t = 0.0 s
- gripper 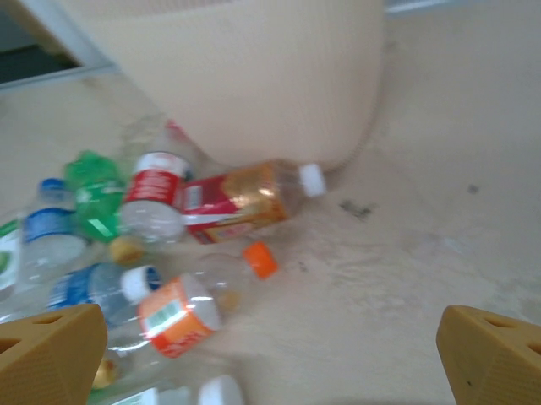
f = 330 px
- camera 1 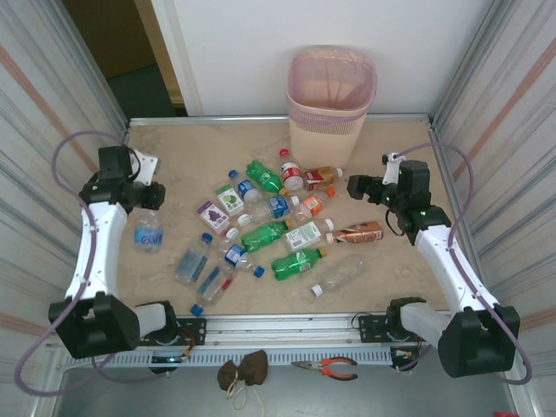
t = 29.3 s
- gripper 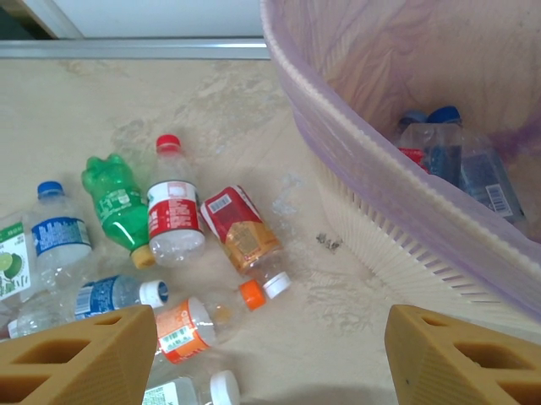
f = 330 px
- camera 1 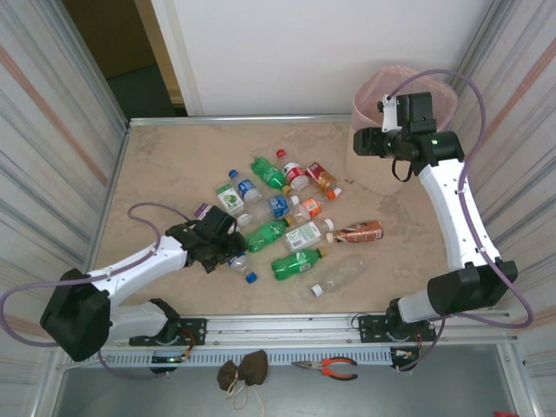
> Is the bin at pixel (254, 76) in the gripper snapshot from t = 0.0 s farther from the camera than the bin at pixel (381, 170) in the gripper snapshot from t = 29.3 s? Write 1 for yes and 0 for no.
1
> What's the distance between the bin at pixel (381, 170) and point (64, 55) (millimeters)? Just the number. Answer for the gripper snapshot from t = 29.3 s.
668
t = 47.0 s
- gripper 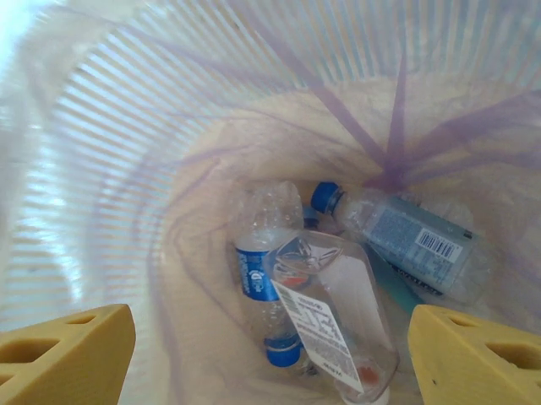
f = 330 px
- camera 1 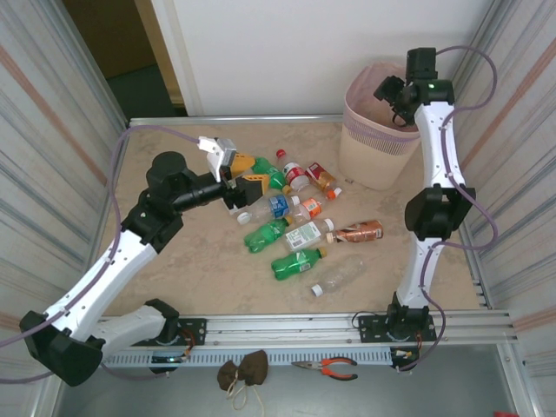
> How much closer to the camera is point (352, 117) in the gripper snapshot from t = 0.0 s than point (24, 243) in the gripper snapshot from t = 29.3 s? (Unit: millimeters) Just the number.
124
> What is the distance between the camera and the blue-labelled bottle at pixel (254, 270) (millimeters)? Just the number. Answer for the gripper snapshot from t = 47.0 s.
249
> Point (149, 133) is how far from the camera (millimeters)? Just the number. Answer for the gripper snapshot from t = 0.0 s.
465
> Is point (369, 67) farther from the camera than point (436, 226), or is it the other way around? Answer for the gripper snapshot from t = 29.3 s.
point (369, 67)
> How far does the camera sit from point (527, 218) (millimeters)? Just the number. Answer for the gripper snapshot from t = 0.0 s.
261
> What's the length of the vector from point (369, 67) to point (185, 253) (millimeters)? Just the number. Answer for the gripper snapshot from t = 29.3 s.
268
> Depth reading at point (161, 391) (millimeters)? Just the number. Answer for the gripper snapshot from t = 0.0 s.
253
